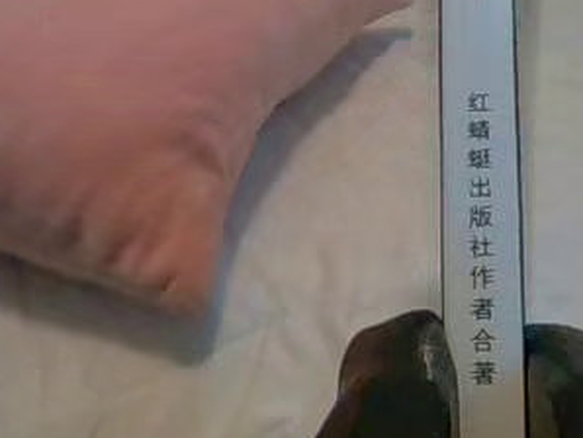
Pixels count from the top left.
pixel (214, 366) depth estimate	348 mm
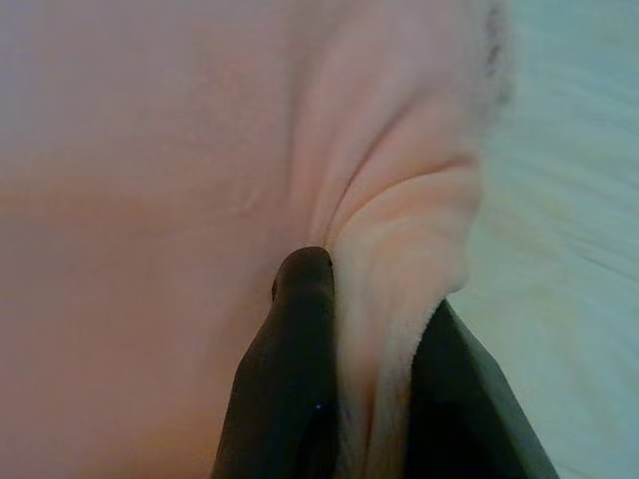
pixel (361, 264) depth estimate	76 mm
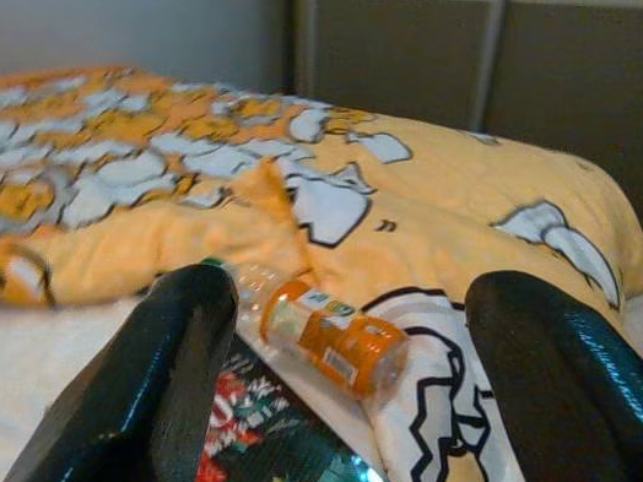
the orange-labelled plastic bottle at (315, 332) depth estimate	336 mm
